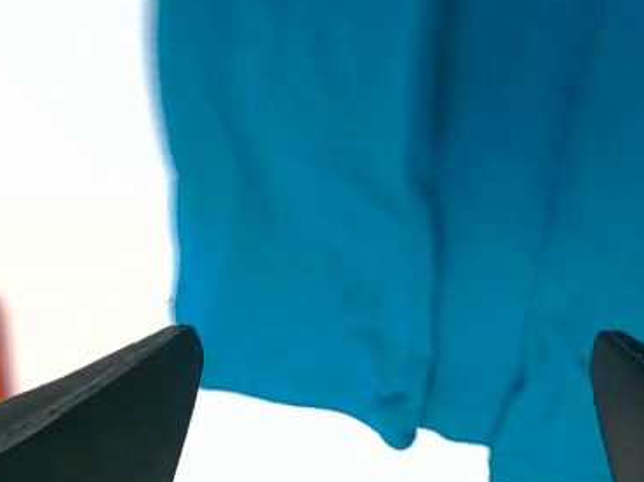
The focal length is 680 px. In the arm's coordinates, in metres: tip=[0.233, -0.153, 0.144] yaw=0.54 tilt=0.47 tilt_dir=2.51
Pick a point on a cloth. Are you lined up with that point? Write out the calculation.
Cloth: pixel (479, 73)
Spot straight below the gripper: (470, 164)
Error right in the image: about 0.002 m
Error up in the image: about 0.035 m
Image right, in the arm's axes = (cos(yaw), sin(yaw)) = (cos(0.54), sin(0.54)) = (0.858, 0.514)
Image up, in the arm's axes = (-sin(yaw), cos(yaw)) = (-0.514, 0.858)
Move = error right * image right + error up * image up = 0.002 * (0.858, 0.514) + 0.035 * (-0.514, 0.858) = (-0.016, 0.031) m
New position = tip + move = (0.233, -0.153) + (-0.016, 0.031) = (0.217, -0.122) m
Distance to move = sqrt((-0.016)^2 + 0.031^2) = 0.035 m
Lined up (within 0.02 m)? 0.035 >= 0.02, so no
